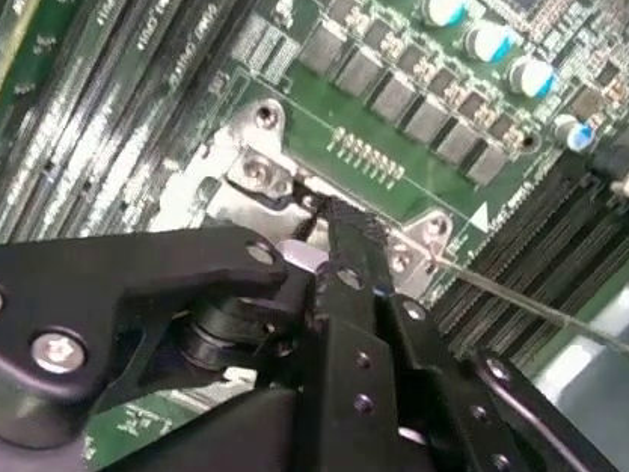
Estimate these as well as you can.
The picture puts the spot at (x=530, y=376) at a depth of 7.7in.
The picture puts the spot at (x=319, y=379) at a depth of 3.4in.
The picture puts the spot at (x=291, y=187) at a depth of 6.2in.
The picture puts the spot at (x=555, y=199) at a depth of 6.6in.
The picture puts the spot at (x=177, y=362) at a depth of 4.3in.
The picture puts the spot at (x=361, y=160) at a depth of 6.3in.
